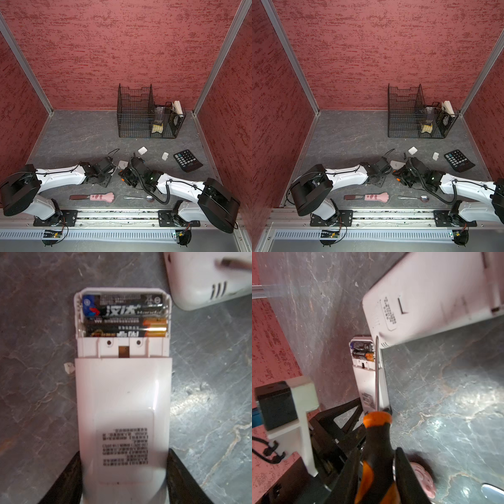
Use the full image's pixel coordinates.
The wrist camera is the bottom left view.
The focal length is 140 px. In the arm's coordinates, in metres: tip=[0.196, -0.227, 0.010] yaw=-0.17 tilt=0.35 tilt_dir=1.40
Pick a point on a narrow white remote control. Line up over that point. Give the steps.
Narrow white remote control: at (123, 394)
Spot straight below the gripper: (122, 459)
Gap right in the image ≈ 0.000 m
Gap up in the image ≈ 0.045 m
Image right, in the arm's axes = (cos(yaw), sin(yaw)) = (cos(-0.17), sin(-0.17)) = (0.986, -0.169)
Image up, in the arm's axes = (-sin(yaw), cos(yaw)) = (0.169, 0.986)
Move = gap right · image right + gap up · image up = 0.000 · (0.986, -0.169) + 0.045 · (0.169, 0.986) = (0.008, 0.044) m
New position = tip + move = (0.196, -0.227) + (0.008, 0.044) = (0.204, -0.183) m
Length of the move = √(0.008² + 0.044²) = 0.045 m
Lined up already (within 0.02 m)? 0.045 ≥ 0.02, so no
